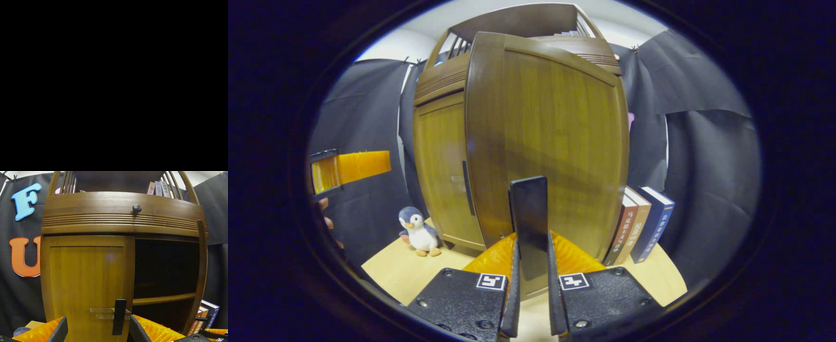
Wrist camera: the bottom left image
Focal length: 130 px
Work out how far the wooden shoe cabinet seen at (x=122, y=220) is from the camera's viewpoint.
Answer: Around 34.8 cm
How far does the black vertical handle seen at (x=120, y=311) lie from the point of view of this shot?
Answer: Around 32.0 cm
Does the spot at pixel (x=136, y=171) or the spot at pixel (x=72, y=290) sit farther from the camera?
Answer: The spot at pixel (x=136, y=171)
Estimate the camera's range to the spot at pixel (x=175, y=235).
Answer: Around 36.7 cm
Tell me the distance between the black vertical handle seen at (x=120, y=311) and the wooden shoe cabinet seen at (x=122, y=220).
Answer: Around 29.4 cm
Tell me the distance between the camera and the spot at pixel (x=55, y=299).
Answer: Around 32.1 cm
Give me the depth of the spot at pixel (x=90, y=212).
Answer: Around 34.0 cm
